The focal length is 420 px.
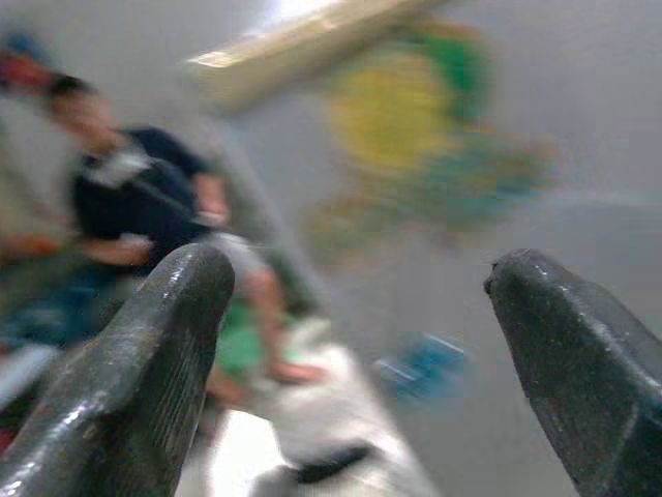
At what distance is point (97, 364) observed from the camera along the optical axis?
0.189 feet

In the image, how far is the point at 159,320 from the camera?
0.065m

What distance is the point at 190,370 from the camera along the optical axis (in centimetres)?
7.4

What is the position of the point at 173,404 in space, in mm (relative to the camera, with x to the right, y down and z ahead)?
(-26, 26, 67)

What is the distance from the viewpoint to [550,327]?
7.7 cm

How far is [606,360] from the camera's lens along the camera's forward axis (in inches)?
2.51

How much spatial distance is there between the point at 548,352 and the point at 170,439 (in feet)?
0.232

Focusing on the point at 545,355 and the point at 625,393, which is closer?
the point at 625,393

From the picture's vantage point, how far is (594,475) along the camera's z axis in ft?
0.218

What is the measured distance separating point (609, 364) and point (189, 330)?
6.9cm

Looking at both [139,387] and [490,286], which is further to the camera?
[490,286]

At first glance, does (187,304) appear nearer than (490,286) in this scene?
Yes

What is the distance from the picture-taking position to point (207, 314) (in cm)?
8.4

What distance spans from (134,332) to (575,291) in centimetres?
7.3

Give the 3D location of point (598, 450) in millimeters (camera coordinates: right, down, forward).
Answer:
(43, 33, 66)

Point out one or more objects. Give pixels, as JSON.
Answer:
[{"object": "seated person", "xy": [133, 198]}]

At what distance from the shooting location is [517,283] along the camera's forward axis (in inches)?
3.40

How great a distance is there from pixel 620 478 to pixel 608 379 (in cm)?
1.4
